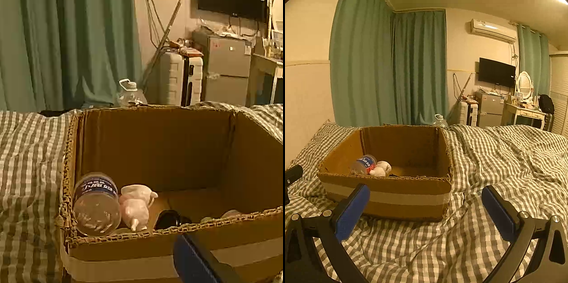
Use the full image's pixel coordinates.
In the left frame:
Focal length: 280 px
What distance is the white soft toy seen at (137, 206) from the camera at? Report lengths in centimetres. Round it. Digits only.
36
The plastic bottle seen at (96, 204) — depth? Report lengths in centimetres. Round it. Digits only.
33
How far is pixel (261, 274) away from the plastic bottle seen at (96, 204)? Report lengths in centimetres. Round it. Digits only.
22
